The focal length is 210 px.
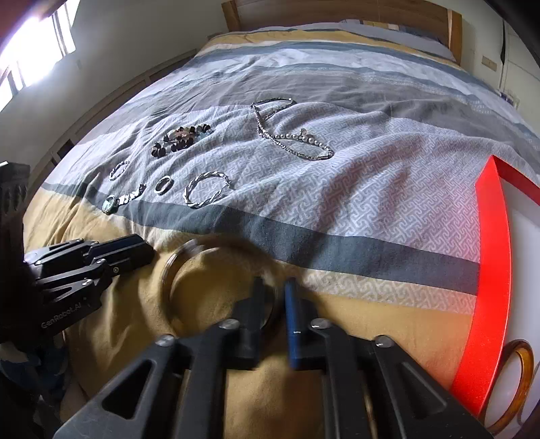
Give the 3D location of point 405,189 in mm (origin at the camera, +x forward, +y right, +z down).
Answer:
(132, 98, -31)

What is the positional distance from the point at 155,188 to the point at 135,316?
0.406 feet

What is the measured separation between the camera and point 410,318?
0.086m

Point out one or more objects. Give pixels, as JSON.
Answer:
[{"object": "box", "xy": [490, 269]}, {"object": "bangle", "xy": [176, 269]}]

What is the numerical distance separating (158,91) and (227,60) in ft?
0.965

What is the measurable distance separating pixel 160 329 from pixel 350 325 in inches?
4.28

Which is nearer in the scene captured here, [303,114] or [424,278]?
[424,278]

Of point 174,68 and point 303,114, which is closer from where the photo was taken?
point 303,114

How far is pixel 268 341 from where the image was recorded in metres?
0.096

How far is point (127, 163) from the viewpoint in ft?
0.754

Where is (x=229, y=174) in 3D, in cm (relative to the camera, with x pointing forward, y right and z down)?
(16.5, -3.7, -4.6)

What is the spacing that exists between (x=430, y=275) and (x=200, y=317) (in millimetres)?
138

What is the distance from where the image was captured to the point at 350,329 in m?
0.091

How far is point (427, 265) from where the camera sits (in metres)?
0.100

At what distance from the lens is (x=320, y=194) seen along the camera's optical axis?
0.139 meters

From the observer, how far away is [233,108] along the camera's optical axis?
0.246 meters

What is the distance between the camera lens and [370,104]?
212mm

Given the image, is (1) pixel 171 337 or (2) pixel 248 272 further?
(2) pixel 248 272
